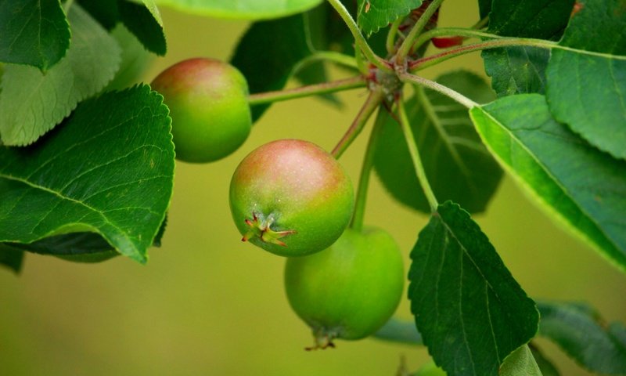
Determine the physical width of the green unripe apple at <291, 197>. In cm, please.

3 cm.

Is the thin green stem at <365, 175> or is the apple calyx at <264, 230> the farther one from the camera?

The thin green stem.

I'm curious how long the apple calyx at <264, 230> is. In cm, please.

1 cm.

